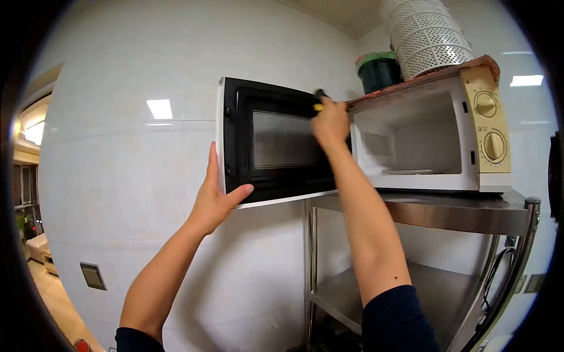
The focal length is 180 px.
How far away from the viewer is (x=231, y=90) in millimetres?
291

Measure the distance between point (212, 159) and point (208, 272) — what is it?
34.4cm

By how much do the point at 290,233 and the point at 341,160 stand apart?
346mm

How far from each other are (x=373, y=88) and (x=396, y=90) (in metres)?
0.08

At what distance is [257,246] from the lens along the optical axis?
1.659 ft

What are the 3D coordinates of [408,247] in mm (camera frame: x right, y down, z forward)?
(506, 297, 593)

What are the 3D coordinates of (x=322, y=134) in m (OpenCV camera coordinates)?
(0.069, -0.083, 0.340)

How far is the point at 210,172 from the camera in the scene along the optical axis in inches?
11.20

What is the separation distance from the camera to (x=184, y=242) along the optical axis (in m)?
0.22

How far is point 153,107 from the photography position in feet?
3.65

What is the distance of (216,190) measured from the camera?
0.27 metres

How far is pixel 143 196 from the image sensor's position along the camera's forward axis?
0.33 m

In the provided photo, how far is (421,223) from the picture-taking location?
23.2cm

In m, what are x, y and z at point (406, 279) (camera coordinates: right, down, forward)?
(0.166, 0.143, 0.182)

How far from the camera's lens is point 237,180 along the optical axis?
11.97 inches
